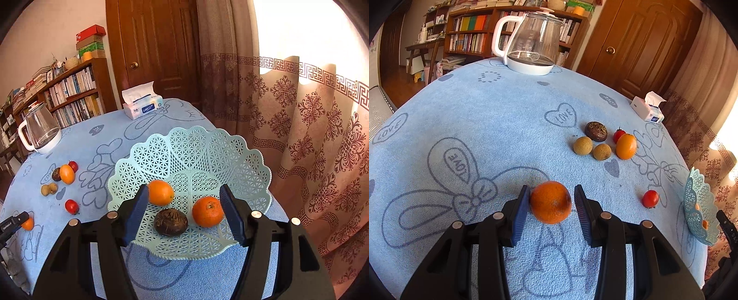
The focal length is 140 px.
measured depth of the tangerine at <550, 202>:
97 millimetres
depth at point <459, 165>:
130 millimetres
point <665, 215> camera distance:
171 millimetres
the tangerine at <550, 202> to point <628, 135> dist:
184 millimetres
point <477, 100> distance to camera:
204 millimetres
camera range gap point <653, 131> over point <461, 160>:
237 millimetres
viewer distance to point <567, 115>:
256 millimetres
